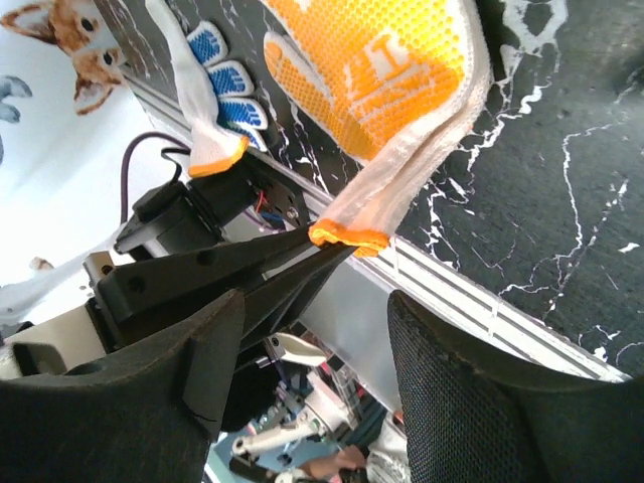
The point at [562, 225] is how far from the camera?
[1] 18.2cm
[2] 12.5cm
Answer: [1]
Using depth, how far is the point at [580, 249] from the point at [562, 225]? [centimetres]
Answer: 1.4cm
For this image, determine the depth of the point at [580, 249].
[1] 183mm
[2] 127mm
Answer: [1]
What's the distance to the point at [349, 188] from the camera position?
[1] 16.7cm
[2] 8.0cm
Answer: [1]
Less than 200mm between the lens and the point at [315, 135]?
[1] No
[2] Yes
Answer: [1]
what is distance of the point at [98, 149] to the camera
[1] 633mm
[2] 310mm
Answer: [1]
